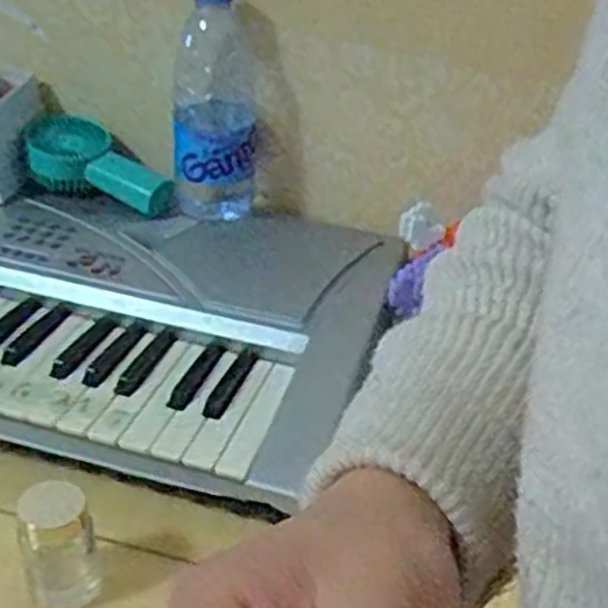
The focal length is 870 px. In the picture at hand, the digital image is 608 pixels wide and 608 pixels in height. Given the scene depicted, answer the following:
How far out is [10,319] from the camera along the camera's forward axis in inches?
26.76

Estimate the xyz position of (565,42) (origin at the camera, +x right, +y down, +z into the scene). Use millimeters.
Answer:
(199, -198, 683)

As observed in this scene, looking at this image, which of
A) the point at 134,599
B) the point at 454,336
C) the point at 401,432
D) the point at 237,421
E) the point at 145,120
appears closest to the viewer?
the point at 401,432

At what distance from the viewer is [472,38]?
72.5cm

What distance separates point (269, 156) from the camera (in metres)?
0.796

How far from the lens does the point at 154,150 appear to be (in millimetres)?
890

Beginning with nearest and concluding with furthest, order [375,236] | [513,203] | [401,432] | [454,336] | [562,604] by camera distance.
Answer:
[562,604], [401,432], [454,336], [513,203], [375,236]

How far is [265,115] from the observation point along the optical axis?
2.565 feet

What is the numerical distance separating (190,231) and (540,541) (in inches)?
23.30

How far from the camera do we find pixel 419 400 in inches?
11.08

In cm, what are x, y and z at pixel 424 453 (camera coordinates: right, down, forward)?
(3.6, 4.5, 25.9)

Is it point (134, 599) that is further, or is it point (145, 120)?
point (145, 120)

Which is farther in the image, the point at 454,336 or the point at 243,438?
the point at 243,438

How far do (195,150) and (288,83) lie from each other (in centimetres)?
10.6

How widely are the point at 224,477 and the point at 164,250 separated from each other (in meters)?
0.259

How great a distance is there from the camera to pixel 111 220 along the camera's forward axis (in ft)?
2.523

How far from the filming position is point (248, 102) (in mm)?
773

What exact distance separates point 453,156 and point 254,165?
0.570ft

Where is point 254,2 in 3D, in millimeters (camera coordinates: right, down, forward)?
(-42, -250, 743)

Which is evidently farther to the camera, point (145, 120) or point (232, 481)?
point (145, 120)

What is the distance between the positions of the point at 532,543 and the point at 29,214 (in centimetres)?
64.9

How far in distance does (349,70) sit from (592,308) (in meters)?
0.602

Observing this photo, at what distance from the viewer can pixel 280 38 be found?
76.6 centimetres
